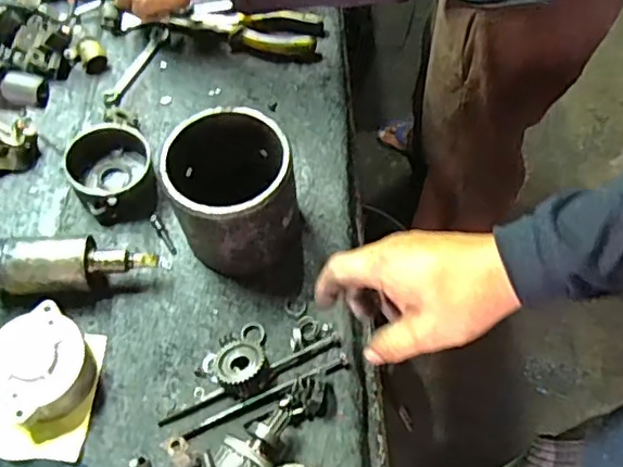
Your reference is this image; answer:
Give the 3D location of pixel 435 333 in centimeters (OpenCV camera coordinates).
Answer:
(8.4, 6.8, 42.5)

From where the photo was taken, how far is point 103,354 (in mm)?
550

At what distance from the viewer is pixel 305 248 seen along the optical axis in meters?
0.60

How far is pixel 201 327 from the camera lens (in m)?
0.56

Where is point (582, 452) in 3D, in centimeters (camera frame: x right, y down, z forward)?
(20.2, 16.3, 46.6)

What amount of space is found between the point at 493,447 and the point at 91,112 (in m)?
1.06

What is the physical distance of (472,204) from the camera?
1.11 meters

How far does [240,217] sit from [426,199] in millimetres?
684

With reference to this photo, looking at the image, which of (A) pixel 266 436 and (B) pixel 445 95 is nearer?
(A) pixel 266 436

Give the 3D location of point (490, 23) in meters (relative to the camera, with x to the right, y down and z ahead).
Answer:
(0.220, -0.259, 0.771)

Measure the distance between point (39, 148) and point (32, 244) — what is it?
158 millimetres

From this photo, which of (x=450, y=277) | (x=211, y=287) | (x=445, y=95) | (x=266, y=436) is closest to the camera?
(x=450, y=277)

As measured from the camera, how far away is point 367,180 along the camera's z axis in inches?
65.11

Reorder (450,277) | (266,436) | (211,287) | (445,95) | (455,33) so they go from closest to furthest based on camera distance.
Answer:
(450,277)
(266,436)
(211,287)
(455,33)
(445,95)

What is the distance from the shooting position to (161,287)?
58.9cm

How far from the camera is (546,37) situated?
781mm

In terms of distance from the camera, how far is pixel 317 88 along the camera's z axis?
701mm

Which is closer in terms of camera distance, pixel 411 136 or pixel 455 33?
pixel 455 33

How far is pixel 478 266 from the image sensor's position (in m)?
0.42

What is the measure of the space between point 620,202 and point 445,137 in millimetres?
647

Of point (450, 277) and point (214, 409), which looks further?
point (214, 409)

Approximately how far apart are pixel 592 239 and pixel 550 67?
52.0 centimetres

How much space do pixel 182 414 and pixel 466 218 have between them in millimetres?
749
